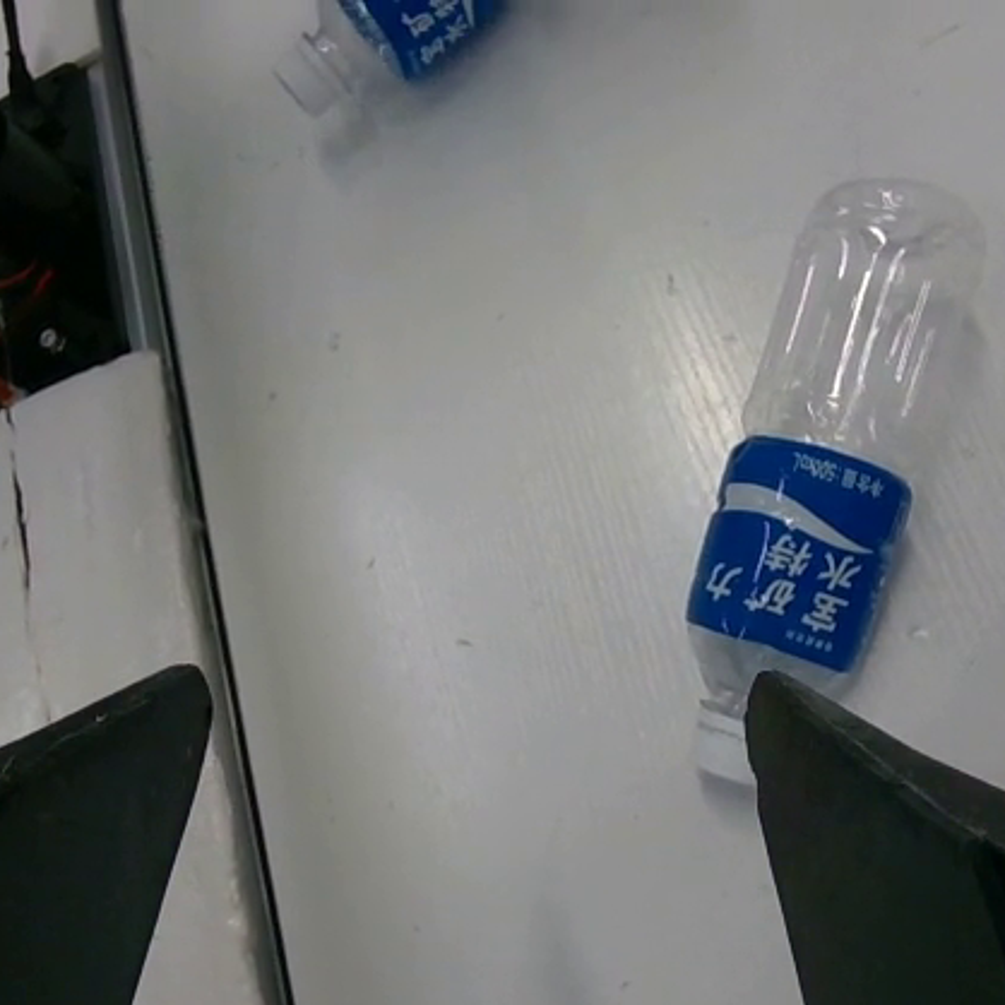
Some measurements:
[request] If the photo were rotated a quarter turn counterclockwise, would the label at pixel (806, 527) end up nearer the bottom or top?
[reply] top
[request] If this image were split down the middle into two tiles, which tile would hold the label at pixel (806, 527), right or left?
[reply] right
